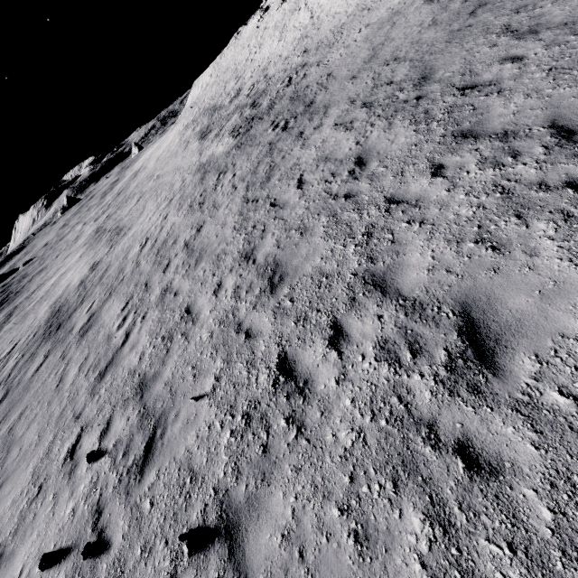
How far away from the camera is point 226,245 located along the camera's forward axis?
9172 millimetres

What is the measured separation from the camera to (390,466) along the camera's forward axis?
327 cm

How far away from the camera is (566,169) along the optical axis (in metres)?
4.41

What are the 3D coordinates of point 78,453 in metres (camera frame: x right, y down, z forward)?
(-4.82, 3.77, 6.61)

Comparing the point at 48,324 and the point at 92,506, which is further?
the point at 48,324

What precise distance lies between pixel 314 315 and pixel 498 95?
648 centimetres

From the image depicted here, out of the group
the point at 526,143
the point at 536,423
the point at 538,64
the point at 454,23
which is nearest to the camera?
the point at 536,423

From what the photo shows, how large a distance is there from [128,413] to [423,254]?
696cm

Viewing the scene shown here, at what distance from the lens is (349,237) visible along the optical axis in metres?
6.14

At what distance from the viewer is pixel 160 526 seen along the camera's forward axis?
4340 millimetres

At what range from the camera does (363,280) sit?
5.19m

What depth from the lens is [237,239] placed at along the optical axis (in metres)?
8.98

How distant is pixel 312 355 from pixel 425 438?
2006mm

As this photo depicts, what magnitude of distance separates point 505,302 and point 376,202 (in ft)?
11.5

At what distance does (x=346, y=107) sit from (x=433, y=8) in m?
7.15

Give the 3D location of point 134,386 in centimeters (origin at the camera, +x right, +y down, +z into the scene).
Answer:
(-377, 239, 704)

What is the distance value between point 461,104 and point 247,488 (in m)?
9.15

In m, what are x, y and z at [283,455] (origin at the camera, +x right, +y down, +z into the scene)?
(-0.08, 2.31, 4.00)

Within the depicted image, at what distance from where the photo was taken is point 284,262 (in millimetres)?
6863

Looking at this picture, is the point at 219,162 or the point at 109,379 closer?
the point at 109,379

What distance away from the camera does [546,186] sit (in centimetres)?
441

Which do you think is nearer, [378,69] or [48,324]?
[378,69]

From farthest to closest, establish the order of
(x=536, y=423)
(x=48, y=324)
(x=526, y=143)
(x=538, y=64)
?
1. (x=48, y=324)
2. (x=538, y=64)
3. (x=526, y=143)
4. (x=536, y=423)
